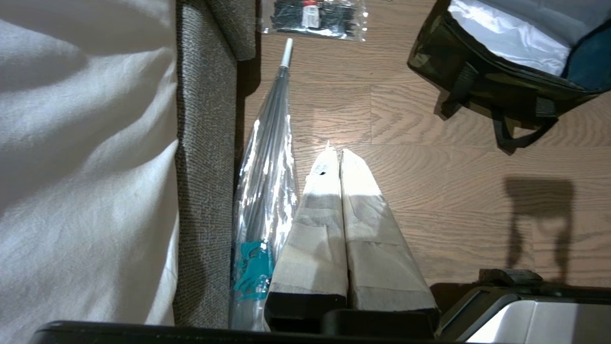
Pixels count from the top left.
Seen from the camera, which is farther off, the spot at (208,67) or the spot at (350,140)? the spot at (350,140)
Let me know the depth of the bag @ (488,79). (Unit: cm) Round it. 54 cm
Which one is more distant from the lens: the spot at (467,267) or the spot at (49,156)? the spot at (467,267)
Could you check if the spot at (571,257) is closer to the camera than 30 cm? no
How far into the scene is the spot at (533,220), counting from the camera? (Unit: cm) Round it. 62 cm
